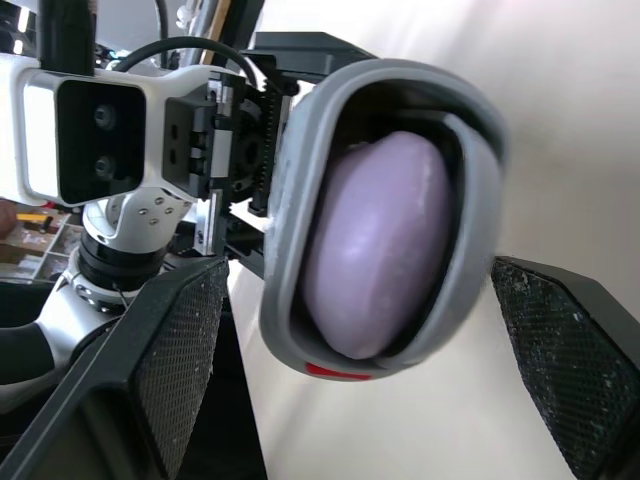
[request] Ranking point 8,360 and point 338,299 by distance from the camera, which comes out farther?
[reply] point 8,360
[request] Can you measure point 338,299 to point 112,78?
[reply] 12.8 cm
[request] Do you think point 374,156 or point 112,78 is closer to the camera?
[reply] point 374,156
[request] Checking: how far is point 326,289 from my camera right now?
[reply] 7.2 cm
